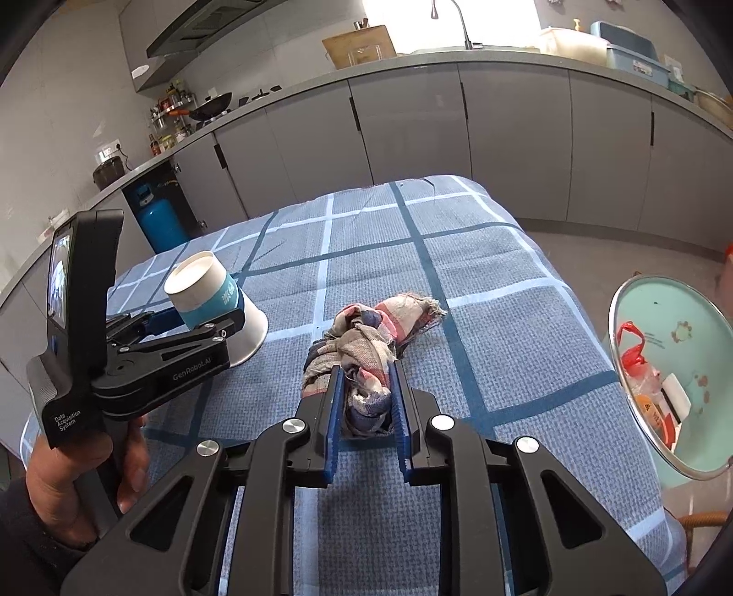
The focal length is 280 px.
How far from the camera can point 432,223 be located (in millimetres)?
319

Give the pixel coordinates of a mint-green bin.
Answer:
[642,303]

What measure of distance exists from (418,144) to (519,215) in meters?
0.508

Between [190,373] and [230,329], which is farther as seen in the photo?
[230,329]

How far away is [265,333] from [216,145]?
1472 mm

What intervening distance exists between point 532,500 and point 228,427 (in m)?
0.199

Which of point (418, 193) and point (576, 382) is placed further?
point (418, 193)

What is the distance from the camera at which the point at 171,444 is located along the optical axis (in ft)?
0.557

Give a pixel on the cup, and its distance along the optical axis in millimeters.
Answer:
(206,289), 184 millimeters

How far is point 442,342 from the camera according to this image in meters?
0.195

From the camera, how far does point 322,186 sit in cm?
123.8

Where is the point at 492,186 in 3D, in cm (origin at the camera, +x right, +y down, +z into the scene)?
(51.8, -45.6, 98.5)

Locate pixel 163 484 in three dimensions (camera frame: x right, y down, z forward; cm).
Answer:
(-4.8, 4.4, 4.4)

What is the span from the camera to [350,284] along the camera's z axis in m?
0.268

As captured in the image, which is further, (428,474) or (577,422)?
(577,422)

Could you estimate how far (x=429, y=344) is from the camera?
0.196m

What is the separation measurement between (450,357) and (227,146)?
1.539 m

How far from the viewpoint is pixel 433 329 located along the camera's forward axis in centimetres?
20.5

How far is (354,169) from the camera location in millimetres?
1133
